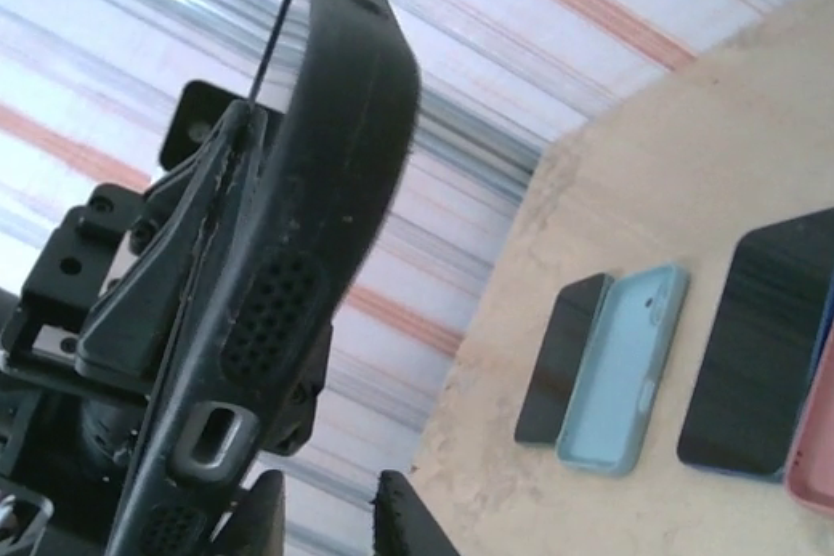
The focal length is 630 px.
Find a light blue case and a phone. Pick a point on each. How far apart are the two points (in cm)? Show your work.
Light blue case: at (631, 337), depth ≈ 44.7 cm
Phone: at (578, 302), depth ≈ 52.8 cm
Gap across the image ≈ 2.4 cm
Depth gap = 52.8 - 44.7 = 8.1 cm
Total distance = √(gap across the image² + depth gap²) = √(2.4² + 8.1²) = 8.4 cm
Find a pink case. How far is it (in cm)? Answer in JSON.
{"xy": [817, 454], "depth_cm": 28.0}
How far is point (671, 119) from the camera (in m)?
0.54
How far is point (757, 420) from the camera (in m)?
0.31
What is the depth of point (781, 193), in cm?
38.1
